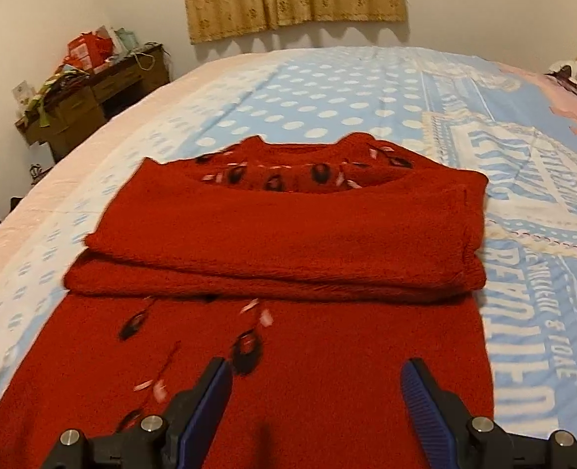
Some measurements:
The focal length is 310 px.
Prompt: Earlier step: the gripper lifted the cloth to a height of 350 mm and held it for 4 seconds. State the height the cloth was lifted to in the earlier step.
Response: 350 mm

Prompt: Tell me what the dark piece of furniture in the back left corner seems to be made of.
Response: It seems to be made of wood.

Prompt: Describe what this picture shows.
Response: A partly folded red cloth item with dark markings lies on a bed with a light blue and white patterned cover, with gripper fingers at the bottom edge.

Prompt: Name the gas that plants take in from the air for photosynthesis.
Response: Carbon dioxide

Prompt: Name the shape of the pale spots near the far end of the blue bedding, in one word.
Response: Oval

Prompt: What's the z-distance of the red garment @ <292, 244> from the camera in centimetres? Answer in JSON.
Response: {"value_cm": 21.6}

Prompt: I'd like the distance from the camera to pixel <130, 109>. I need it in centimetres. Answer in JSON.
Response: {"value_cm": 87.1}

